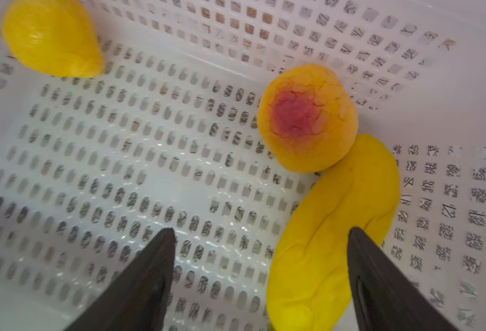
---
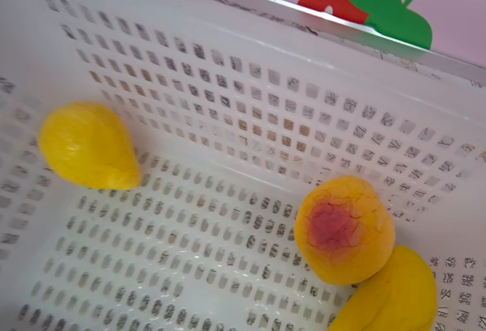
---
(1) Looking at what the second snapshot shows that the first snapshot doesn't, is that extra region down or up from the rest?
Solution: Up
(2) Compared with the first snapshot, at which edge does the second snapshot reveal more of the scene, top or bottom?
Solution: Top
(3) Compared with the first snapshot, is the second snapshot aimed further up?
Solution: Yes
